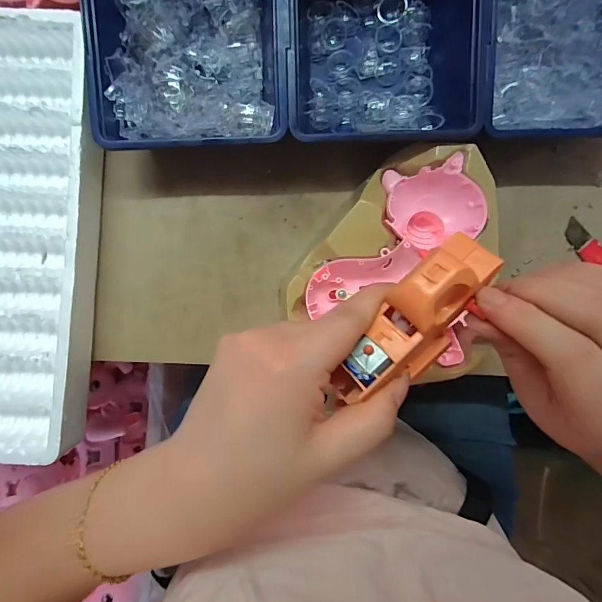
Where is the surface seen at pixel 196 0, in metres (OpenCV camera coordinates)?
(-0.084, -0.240, 0.262)

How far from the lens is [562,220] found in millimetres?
333

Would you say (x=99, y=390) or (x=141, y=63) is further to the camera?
(x=99, y=390)

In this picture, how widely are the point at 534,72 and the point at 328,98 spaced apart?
173mm

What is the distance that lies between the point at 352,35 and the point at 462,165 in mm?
155

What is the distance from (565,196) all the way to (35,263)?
0.465m

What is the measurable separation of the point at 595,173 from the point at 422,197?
175 mm

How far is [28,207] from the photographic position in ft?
0.945

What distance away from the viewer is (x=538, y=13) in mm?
282

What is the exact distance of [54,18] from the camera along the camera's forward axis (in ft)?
0.816

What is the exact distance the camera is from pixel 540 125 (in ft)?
0.956

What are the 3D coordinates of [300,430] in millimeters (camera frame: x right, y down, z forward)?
(-1, 49, 148)

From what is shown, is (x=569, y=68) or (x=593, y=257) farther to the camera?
(x=593, y=257)

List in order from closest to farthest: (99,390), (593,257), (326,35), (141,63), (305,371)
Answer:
1. (305,371)
2. (141,63)
3. (326,35)
4. (593,257)
5. (99,390)

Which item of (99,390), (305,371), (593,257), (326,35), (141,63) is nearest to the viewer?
(305,371)

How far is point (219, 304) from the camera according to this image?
0.316 metres

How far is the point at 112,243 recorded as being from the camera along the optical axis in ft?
1.000

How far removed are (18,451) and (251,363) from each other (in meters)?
0.242

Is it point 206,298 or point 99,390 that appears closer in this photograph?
point 206,298

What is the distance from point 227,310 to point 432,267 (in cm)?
20.6

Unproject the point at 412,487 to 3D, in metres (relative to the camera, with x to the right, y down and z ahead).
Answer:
(0.091, 0.152, 0.325)

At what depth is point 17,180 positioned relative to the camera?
11.15 inches

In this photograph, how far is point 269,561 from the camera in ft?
0.675
